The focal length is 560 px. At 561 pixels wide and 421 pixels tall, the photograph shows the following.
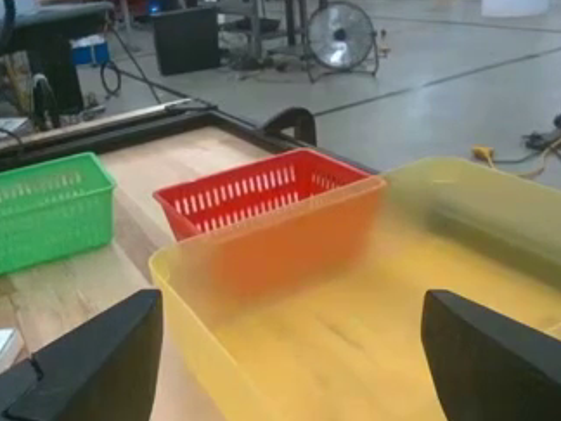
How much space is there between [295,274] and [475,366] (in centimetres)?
31.9

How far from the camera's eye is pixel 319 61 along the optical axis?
4.56 m

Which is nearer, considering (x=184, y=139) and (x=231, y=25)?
(x=184, y=139)

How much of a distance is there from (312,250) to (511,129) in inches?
120.46

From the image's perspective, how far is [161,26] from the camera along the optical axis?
4662 millimetres

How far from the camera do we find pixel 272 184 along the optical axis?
1.646 feet

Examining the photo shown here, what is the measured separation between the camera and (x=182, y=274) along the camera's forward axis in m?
0.35

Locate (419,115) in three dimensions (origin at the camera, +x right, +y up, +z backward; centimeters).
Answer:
(84.6, 58.4, -351.7)

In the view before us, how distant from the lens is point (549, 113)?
3.33 m

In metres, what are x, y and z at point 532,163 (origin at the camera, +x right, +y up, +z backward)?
(1.198, 0.224, -2.772)

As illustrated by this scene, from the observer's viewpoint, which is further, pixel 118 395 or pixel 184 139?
pixel 184 139

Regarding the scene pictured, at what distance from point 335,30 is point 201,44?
1.17 m

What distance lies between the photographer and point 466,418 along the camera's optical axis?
9.2 centimetres

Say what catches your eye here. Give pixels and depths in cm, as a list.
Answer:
- yellow bin [335,340]: 35.8 cm

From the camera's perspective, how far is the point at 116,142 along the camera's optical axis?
0.74m

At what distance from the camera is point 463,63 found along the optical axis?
4.34 meters

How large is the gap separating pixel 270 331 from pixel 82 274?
0.589ft

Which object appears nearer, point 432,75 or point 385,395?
point 385,395
